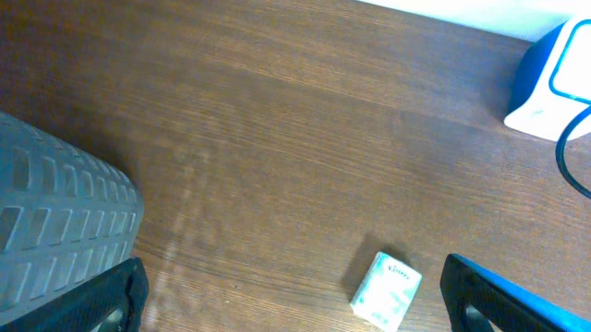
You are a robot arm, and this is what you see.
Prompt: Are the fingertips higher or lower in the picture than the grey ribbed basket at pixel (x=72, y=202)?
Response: Lower.

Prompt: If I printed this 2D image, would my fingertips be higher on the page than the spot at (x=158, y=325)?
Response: Yes.

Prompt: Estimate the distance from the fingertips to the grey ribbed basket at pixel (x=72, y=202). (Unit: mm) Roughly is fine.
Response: 212 mm.

